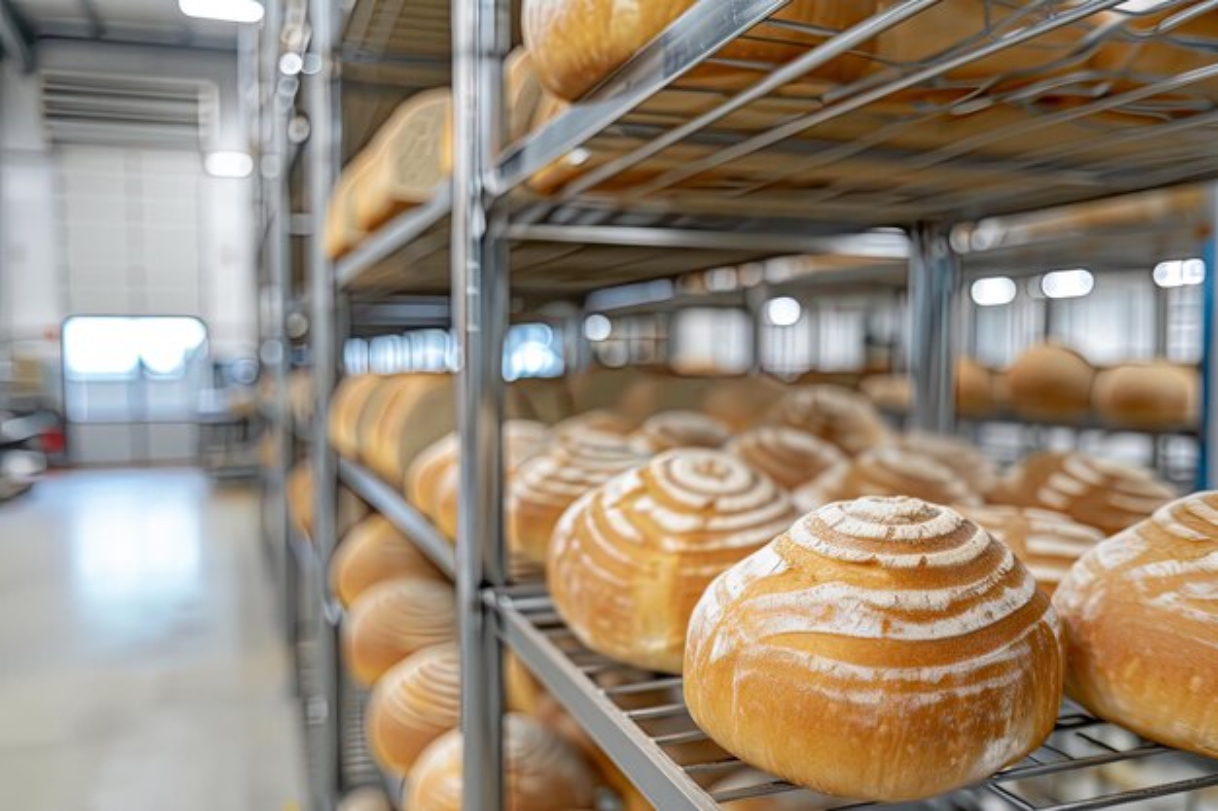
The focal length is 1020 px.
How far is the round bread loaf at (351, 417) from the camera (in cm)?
233.8
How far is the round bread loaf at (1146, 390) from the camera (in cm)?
191.0
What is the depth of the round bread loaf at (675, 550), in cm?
85.3
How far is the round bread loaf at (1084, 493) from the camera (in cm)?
96.9
